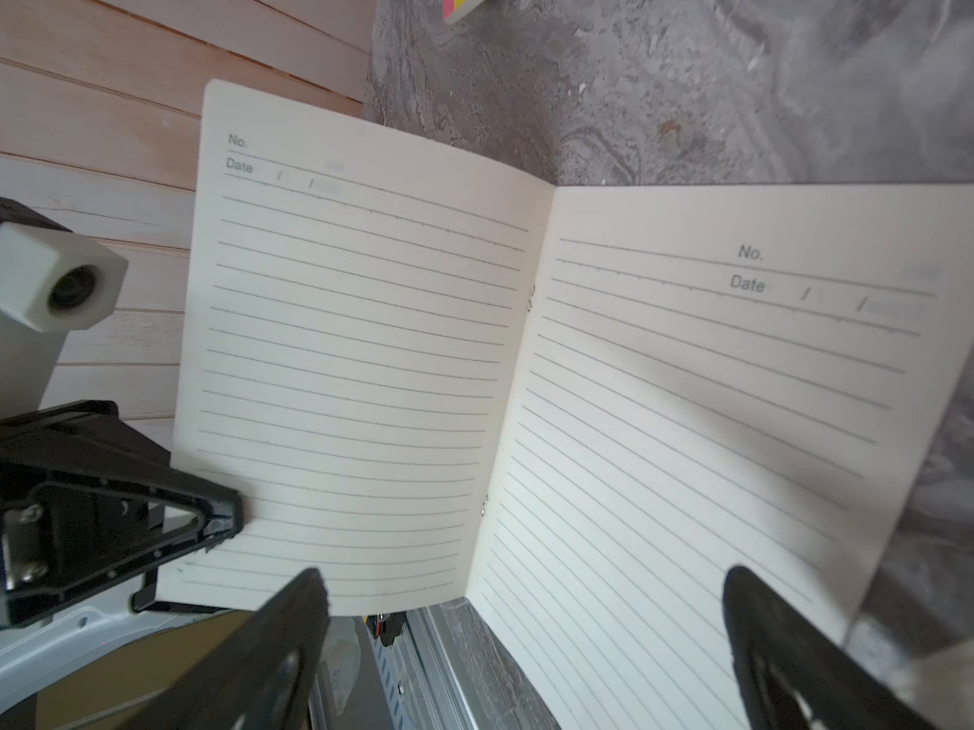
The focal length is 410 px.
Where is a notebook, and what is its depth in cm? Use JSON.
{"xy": [528, 396], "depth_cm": 19.8}
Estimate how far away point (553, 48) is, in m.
0.185
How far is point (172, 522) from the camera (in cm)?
15.4
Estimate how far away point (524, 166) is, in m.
0.201
